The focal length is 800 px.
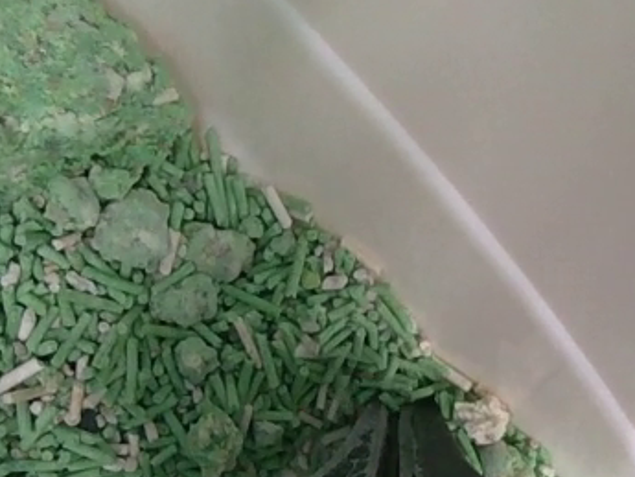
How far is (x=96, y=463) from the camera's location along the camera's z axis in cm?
12.1

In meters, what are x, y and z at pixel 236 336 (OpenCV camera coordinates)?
(-0.013, 0.016, 0.129)

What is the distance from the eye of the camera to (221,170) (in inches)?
5.19

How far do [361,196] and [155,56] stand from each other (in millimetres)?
40

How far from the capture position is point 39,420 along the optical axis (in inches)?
4.67

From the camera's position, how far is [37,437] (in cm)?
11.9

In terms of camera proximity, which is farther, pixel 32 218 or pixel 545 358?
pixel 545 358

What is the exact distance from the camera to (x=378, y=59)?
13.5 cm

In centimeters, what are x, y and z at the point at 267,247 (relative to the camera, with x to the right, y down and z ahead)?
(-0.8, 0.2, 13.1)

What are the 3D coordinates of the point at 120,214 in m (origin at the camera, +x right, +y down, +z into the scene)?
(-0.029, -0.003, 0.123)

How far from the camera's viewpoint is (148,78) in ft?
0.401

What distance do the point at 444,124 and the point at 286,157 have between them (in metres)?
0.028

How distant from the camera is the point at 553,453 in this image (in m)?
0.148

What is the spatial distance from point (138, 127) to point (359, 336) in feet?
0.158

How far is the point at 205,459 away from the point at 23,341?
0.032 meters

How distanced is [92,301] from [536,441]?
0.276 feet

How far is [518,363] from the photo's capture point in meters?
0.146

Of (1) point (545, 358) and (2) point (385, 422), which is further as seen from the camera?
(1) point (545, 358)

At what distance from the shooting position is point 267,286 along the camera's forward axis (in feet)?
0.429

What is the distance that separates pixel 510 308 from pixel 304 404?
4.2cm
